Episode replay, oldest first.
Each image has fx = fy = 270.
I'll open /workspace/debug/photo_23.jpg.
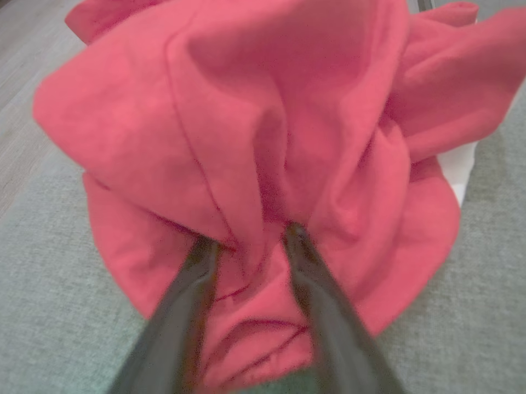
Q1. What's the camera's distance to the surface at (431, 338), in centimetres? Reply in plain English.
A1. I'd say 9.1 cm.

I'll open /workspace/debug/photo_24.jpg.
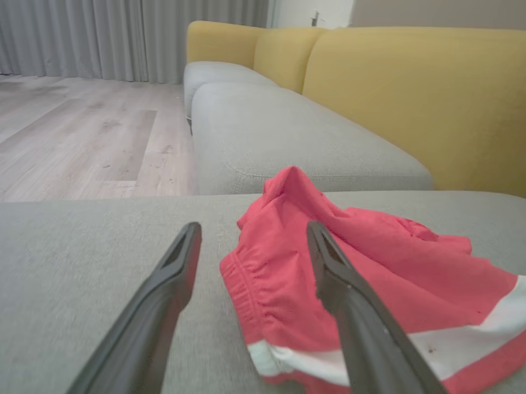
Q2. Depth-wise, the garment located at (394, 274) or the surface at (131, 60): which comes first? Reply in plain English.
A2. Going with the garment located at (394, 274).

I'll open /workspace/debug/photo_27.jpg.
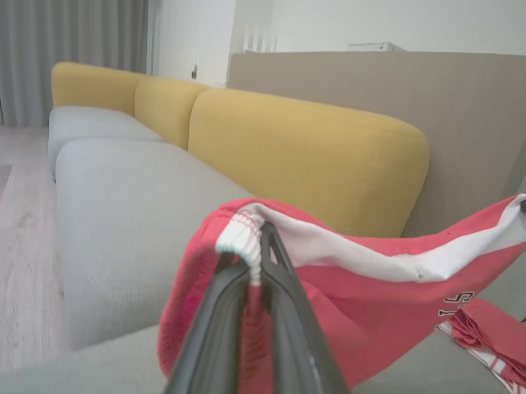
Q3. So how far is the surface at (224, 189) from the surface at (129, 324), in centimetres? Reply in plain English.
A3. About 53.4 cm apart.

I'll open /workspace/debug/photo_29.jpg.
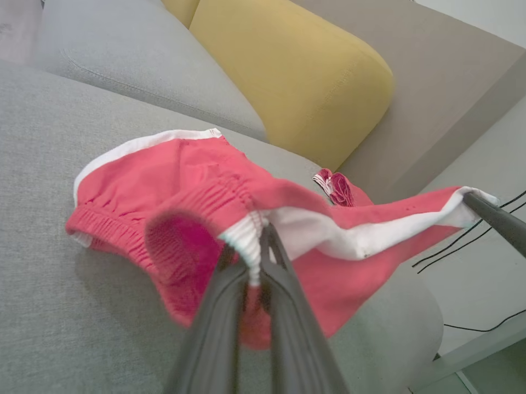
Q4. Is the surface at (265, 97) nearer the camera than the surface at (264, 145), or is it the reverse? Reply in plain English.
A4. The closer one is the surface at (264, 145).

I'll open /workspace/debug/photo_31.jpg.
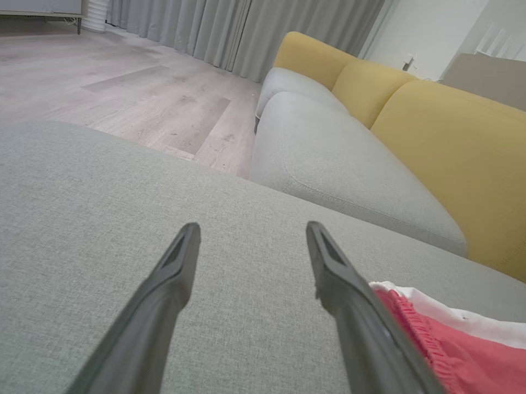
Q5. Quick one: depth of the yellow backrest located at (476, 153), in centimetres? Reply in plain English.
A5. It's 84.8 cm away.

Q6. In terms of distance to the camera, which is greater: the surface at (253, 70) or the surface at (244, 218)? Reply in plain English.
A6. The farther one is the surface at (253, 70).

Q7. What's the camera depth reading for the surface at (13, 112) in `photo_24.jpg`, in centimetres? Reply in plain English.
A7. 172.5 cm, roughly.

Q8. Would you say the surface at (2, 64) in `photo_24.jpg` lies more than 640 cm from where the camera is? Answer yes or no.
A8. No.

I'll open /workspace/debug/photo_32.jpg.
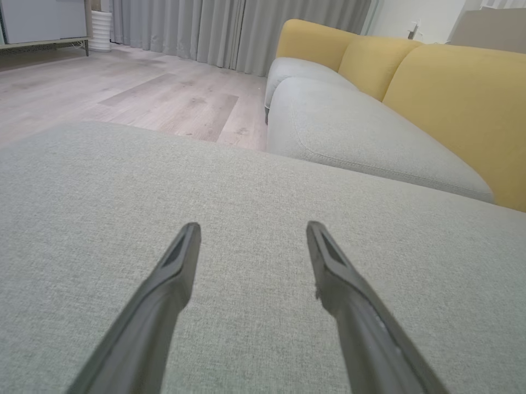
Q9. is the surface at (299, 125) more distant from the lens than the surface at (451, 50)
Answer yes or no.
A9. No.

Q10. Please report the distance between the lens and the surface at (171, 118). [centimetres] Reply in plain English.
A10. About 154.6 cm from the camera.

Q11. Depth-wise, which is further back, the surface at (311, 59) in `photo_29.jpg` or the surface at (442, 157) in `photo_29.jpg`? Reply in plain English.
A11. Looks like the surface at (442, 157) in `photo_29.jpg`.

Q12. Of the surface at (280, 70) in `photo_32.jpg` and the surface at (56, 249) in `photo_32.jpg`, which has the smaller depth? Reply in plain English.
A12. It looks like the surface at (56, 249) in `photo_32.jpg` is nearer.

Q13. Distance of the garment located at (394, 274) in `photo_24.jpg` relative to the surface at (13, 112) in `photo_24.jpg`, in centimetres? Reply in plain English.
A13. About 245.5 cm.

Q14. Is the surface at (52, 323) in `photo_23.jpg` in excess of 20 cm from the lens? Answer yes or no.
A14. No.

